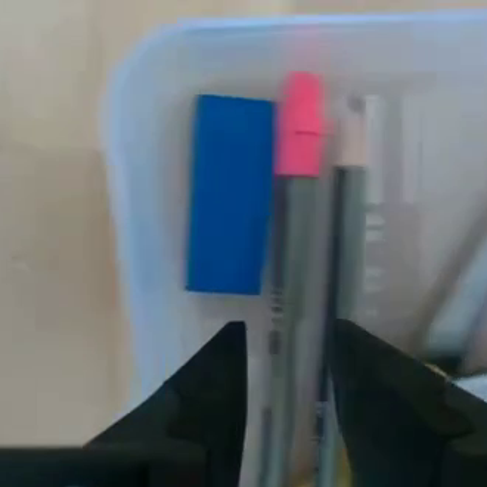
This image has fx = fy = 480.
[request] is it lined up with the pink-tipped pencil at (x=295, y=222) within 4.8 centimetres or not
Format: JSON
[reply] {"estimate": true}
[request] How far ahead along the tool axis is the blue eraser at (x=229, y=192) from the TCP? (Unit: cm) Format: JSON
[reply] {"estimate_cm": 2.2}
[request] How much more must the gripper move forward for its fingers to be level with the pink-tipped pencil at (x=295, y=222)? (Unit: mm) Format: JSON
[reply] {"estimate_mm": 18}
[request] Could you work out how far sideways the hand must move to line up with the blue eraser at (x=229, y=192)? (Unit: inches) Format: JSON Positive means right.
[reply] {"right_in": -0.6}
